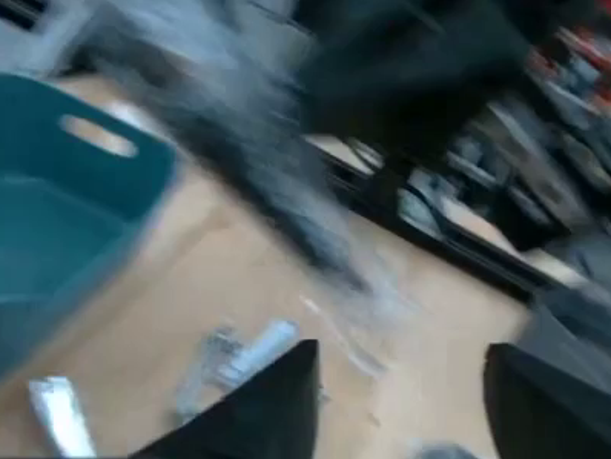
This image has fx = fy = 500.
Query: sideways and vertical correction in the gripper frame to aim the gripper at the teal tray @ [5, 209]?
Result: left by 256 mm; down by 24 mm
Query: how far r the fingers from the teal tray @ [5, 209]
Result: 358 mm
